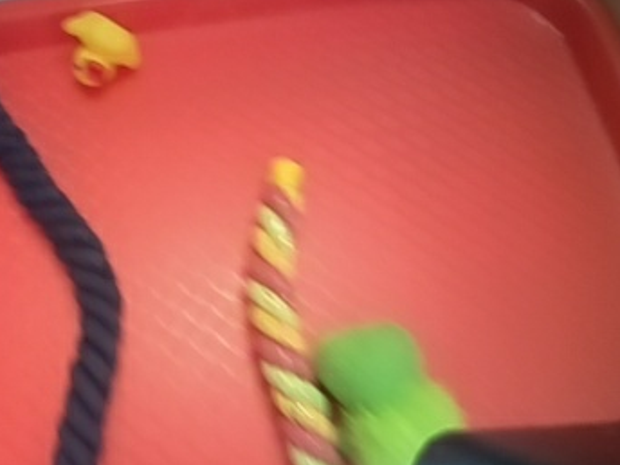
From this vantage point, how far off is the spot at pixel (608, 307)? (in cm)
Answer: About 26.9 centimetres.
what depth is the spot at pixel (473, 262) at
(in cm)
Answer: Looks like 26.3 centimetres.
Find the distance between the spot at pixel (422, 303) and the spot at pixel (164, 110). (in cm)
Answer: Looks like 13.7 centimetres.
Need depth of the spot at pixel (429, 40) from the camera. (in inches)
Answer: I'd estimate 11.6 inches.
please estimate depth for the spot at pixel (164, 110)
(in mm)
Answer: About 260 millimetres.
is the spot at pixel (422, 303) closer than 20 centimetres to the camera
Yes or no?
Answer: no
